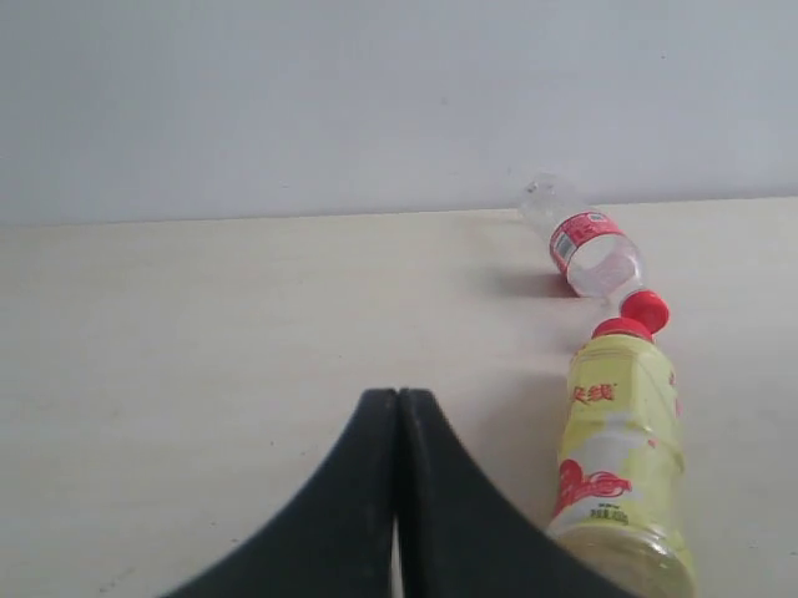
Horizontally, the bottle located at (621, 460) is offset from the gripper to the right.
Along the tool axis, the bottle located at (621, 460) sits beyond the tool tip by 0.146 m.
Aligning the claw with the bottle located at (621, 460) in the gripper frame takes 0.106 m to the right and 0.117 m down.
